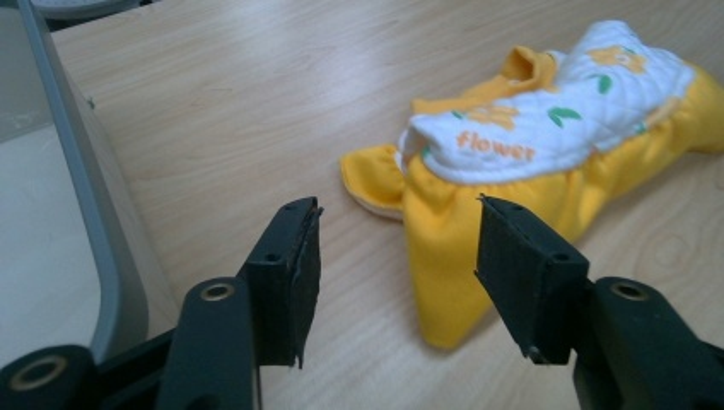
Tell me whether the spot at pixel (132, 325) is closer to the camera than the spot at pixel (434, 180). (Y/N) Y
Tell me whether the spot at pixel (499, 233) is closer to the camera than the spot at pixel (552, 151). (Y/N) Y
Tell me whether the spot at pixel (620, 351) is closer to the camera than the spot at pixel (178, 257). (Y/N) Y
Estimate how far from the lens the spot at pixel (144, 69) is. Approx. 12.1 inches
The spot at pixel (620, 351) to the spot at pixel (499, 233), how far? Approx. 1.5 inches
